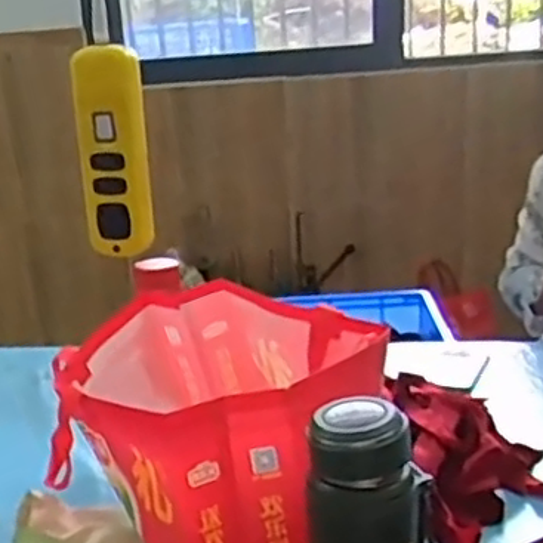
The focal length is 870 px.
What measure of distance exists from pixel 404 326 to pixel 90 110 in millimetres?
1194

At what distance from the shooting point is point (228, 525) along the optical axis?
69.1 centimetres

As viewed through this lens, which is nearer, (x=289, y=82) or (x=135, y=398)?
(x=135, y=398)

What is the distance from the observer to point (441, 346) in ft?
4.848

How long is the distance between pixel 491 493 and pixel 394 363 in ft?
1.390

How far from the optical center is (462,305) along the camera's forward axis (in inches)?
113.83

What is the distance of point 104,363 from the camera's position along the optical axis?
98.5 cm

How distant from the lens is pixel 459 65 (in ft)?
8.934

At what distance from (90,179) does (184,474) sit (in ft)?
0.946

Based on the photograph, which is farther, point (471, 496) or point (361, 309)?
point (361, 309)

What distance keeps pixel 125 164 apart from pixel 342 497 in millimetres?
358

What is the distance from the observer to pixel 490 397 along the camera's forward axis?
1.255 m

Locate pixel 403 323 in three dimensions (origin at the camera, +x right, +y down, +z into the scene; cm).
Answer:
(27.7, 11.1, 186.4)

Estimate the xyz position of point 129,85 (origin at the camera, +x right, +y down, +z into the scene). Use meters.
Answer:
(-0.123, -0.161, 0.764)

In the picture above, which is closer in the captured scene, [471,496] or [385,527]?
[385,527]

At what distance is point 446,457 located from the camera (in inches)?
38.38

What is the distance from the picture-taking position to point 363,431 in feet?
2.025

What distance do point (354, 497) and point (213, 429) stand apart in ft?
0.422

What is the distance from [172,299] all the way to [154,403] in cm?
14.6

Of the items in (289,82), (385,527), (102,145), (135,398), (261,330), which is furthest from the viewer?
(289,82)

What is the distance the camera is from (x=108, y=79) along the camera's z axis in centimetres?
76.5

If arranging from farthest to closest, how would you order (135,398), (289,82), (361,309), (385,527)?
(289,82) → (361,309) → (135,398) → (385,527)

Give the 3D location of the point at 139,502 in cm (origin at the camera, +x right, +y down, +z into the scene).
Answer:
(-11.5, 20.2, 74.8)
